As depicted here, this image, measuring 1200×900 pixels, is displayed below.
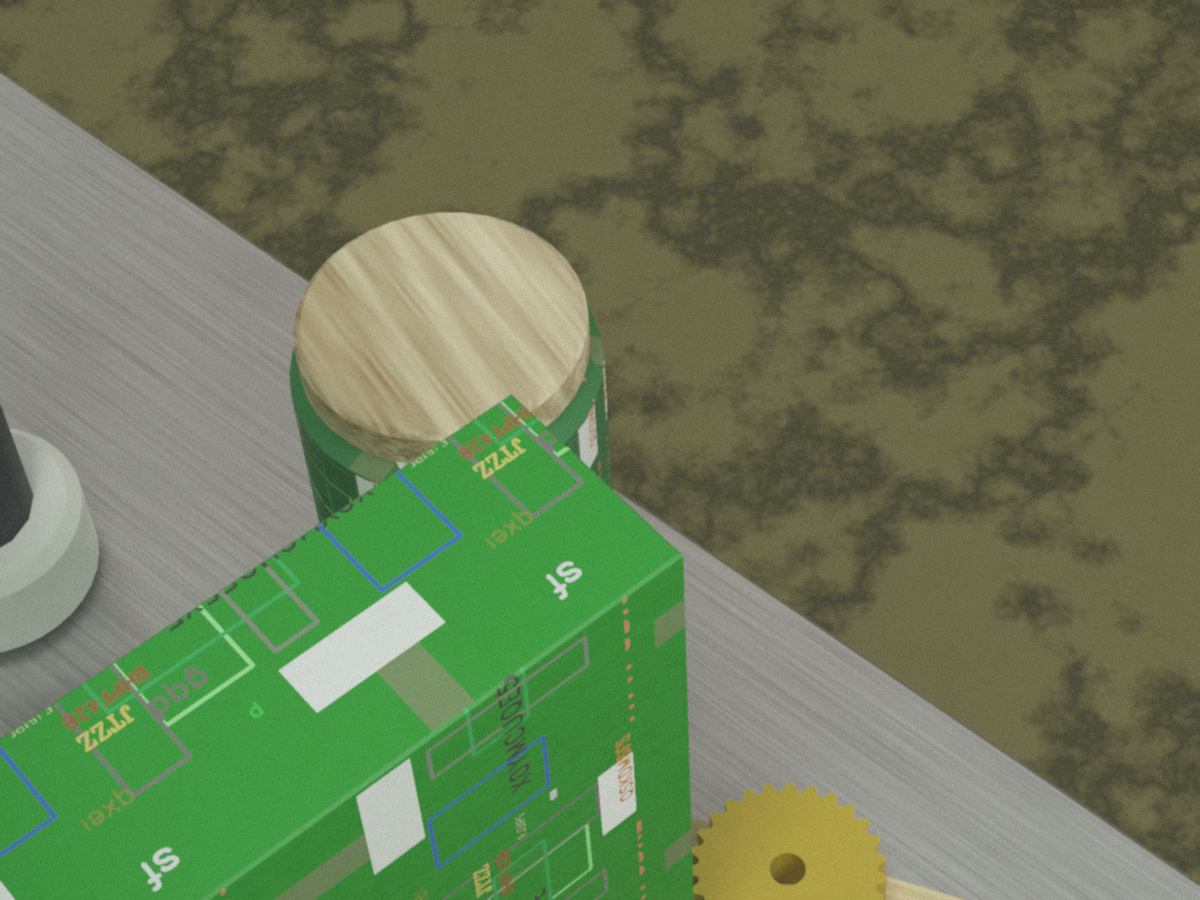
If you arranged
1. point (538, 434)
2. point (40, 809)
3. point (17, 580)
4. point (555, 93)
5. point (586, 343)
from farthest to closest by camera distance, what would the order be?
point (555, 93) → point (17, 580) → point (586, 343) → point (538, 434) → point (40, 809)

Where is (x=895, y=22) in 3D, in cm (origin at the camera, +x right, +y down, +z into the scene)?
(22.3, -32.3, 200.5)

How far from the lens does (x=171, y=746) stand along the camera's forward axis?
1.811ft

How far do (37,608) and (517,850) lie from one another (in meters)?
0.258

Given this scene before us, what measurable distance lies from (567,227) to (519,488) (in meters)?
1.318

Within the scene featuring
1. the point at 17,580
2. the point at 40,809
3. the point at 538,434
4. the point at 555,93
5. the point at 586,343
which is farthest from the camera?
the point at 555,93

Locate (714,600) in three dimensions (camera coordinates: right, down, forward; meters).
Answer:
(0.036, 0.047, 0.829)

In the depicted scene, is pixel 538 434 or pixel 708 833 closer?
pixel 538 434

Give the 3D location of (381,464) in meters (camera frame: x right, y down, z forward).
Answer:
(-0.059, 0.004, 0.718)

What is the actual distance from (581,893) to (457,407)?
0.137 metres

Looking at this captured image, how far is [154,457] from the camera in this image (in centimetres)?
87.2

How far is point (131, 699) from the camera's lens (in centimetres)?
55.9

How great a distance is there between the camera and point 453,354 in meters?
0.719

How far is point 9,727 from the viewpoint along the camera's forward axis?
812mm

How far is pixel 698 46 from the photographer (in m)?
1.999

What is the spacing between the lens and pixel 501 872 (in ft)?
2.017

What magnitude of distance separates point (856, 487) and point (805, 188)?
0.267 metres

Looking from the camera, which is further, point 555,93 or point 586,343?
point 555,93

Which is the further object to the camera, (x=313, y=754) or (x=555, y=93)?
(x=555, y=93)

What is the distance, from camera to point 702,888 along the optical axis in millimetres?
748

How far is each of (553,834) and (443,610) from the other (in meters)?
0.079

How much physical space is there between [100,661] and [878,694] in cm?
24.1

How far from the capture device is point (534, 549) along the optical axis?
578mm
